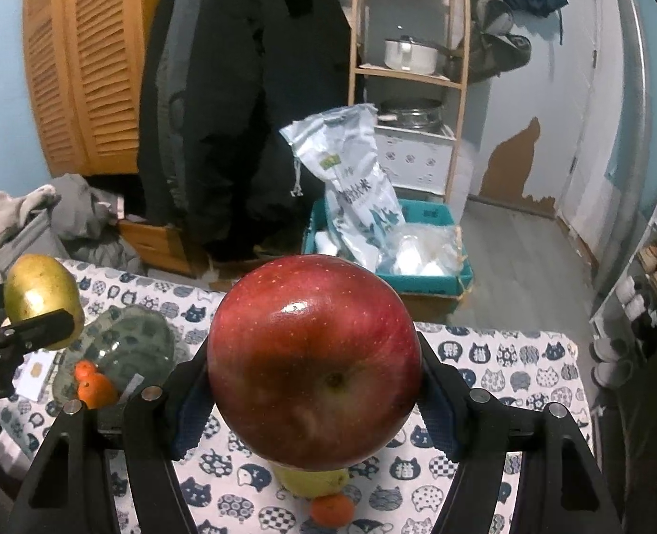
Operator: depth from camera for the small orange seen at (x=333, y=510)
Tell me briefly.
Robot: Roughly 225 millimetres from the viewpoint.
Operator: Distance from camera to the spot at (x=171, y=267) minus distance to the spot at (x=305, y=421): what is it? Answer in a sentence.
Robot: It's 907 millimetres farther away.
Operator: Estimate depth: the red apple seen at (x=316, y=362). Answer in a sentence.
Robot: It's about 79 millimetres away.
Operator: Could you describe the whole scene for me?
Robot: A shiny red apple is held up close between two black gripper fingers, above a table with a patterned cloth and several other fruits. Behind it are a teal bin holding plastic bags, a shelf with cookware, dark hanging clothes and a louvered wooden cabinet. Part of another black gripper shows at the left near a yellowish-green fruit.
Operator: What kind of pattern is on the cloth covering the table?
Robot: Cartoon cats on white
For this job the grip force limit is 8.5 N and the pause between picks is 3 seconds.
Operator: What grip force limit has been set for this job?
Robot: 8.5 N
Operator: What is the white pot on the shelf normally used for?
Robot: Cooking food
